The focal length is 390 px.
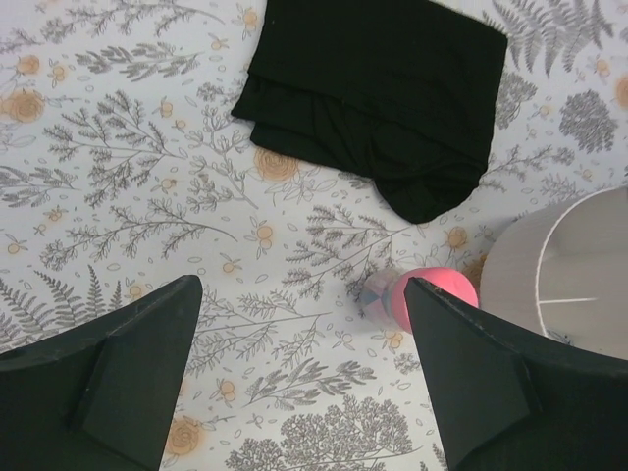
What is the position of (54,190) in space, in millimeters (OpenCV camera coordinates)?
(-213, -41, 322)

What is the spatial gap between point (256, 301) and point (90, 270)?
14.0 centimetres

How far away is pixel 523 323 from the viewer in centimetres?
25.5

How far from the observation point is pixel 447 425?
0.109 m

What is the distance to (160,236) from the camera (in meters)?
0.324

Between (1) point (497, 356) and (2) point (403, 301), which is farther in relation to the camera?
(2) point (403, 301)

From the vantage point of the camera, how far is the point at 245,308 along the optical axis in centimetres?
32.1

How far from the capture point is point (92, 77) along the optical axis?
0.337 metres

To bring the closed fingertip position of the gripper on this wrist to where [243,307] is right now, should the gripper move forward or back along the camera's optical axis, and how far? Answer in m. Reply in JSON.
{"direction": "forward", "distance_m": 0.172}

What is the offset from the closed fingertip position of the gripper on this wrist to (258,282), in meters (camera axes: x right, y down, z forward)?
(-0.039, 0.018, 0.175)

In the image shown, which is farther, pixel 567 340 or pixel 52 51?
pixel 52 51

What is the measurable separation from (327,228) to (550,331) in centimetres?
20.4

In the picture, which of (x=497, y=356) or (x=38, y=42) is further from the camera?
(x=38, y=42)

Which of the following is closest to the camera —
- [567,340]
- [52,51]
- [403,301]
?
[403,301]

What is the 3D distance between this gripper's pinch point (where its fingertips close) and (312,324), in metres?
0.182

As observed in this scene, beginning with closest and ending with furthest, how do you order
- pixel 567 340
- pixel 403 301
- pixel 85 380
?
1. pixel 85 380
2. pixel 403 301
3. pixel 567 340

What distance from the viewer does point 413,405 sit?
0.321m

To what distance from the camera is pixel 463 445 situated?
0.322ft

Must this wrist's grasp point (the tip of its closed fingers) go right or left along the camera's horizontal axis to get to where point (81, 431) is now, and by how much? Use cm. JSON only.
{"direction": "left", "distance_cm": 4.2}

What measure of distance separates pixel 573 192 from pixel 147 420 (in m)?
0.399

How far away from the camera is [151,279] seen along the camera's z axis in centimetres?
31.9

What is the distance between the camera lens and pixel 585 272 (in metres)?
0.263

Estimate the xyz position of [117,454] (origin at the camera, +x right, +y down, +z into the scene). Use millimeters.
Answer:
(-43, 49, 87)

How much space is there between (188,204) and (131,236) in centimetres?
5.4

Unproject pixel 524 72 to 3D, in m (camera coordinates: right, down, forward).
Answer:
(0.212, -0.162, 0.369)

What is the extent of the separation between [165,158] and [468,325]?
30.1 centimetres

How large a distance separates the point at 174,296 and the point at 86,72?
311 mm
